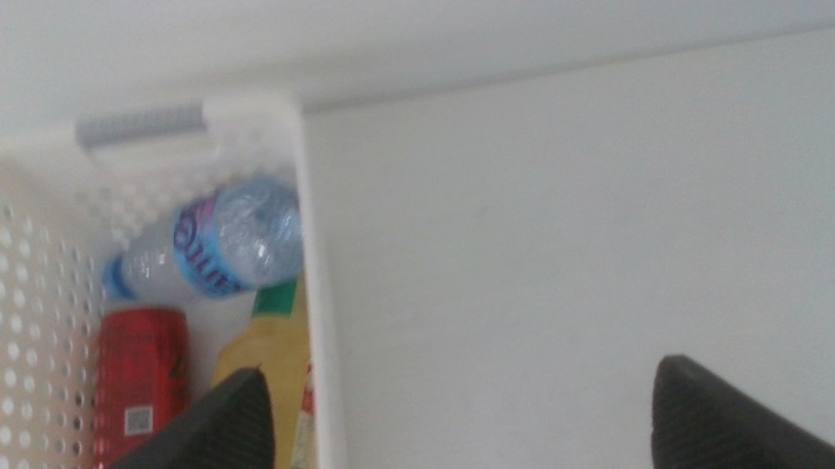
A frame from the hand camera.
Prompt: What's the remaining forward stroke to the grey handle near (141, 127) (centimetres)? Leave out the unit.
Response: 26.1

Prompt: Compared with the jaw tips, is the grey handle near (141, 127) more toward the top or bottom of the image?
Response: top

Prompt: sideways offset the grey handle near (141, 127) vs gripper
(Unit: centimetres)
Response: 17.6 to the left

